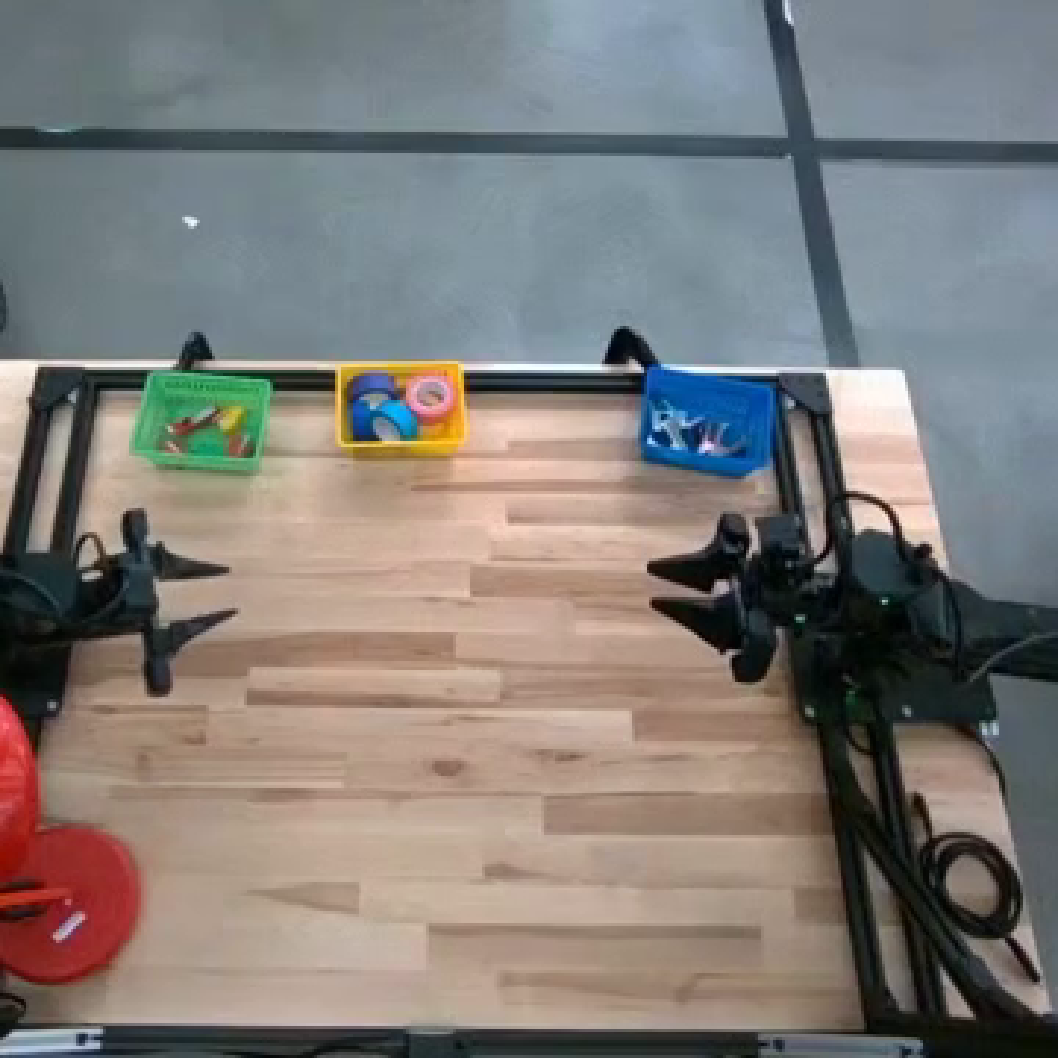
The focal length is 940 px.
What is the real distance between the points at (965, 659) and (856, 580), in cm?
21.1
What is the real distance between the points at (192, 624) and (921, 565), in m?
0.666
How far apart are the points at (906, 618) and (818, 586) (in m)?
0.077
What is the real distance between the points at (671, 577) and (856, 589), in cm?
17.3
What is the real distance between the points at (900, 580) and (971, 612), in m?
0.126
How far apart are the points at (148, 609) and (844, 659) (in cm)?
68.1
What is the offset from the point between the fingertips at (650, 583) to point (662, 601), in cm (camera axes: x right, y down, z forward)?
0.4, 1.5, -2.9
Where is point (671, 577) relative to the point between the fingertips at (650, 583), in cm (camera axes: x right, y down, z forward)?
2.6, -0.4, 2.4
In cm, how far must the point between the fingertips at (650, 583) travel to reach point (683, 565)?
4.2
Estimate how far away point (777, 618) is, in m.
0.868
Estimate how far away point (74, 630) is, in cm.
88.2
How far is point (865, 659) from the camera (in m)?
0.912
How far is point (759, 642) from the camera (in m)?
0.804
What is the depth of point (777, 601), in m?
0.861
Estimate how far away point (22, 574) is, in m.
0.805
